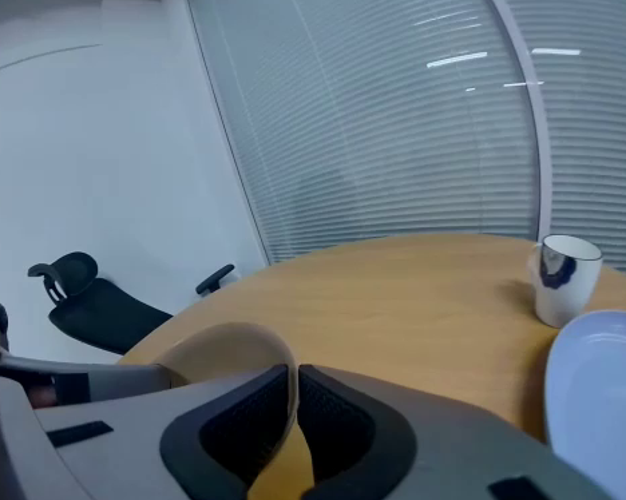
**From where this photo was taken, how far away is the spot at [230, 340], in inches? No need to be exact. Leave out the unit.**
5

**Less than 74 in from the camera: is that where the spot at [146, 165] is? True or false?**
True

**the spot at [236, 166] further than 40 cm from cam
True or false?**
True

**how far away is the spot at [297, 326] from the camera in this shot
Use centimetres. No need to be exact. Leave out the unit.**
30

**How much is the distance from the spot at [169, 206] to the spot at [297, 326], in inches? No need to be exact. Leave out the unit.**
37

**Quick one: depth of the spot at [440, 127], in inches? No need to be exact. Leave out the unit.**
18

